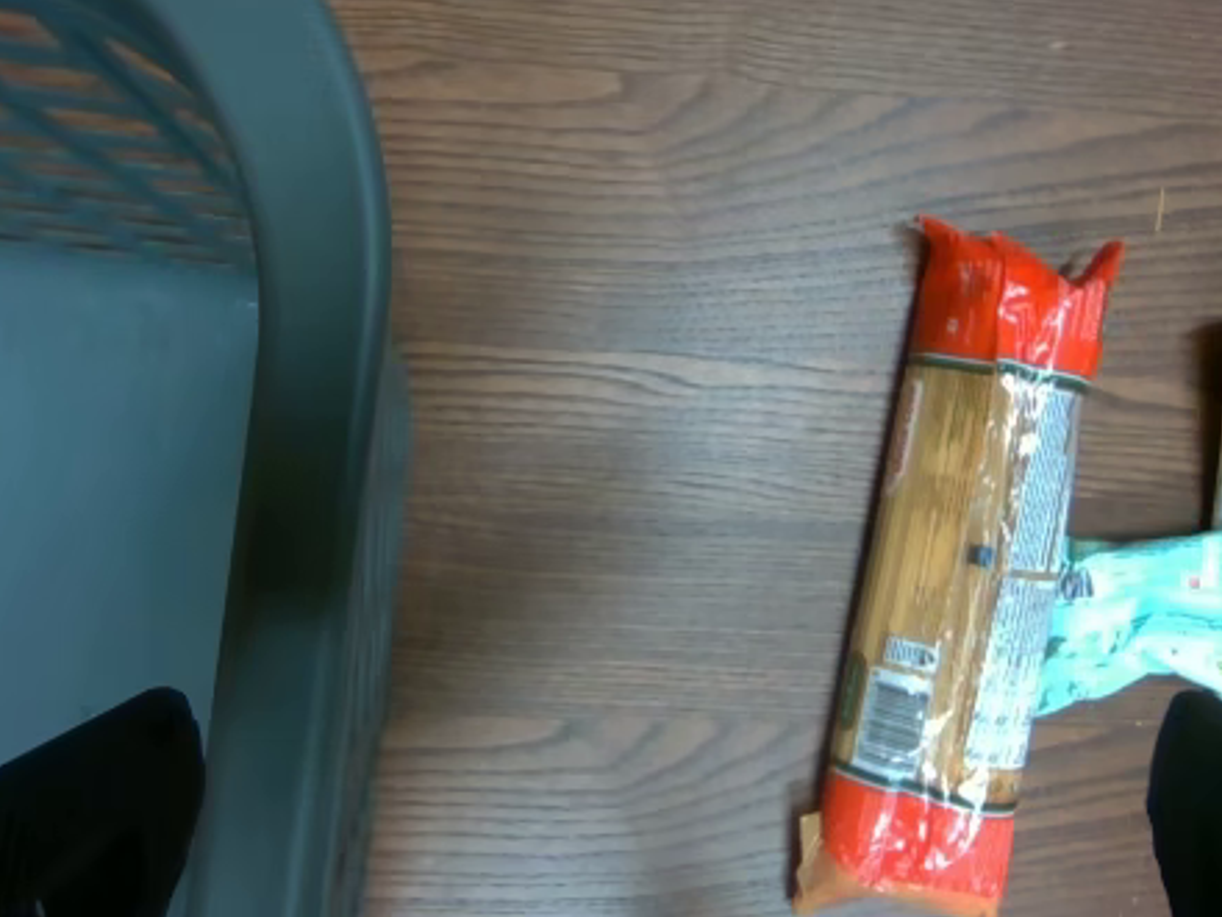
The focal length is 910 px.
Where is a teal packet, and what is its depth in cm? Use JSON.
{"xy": [1178, 604], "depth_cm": 38.8}
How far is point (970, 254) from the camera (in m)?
0.377
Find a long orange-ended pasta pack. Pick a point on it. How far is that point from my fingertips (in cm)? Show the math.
Where the fingertips would meet: pixel (652, 742), depth ≈ 9.5 cm
Long orange-ended pasta pack: pixel (909, 832), depth ≈ 37.6 cm
Ahead = object depth - fingertip depth = 37.6 - 9.5 = 28.1 cm
Right of the fingertips ≈ 10.5 cm
Down from the fingertips ≈ 13.8 cm
Straight-line distance = √(ahead² + right² + down²) = √(28.1² + 10.5² + 13.8²) = 33.0 cm
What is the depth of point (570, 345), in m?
0.395
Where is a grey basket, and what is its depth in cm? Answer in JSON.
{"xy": [81, 351], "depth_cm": 36.1}
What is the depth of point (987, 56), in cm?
40.9
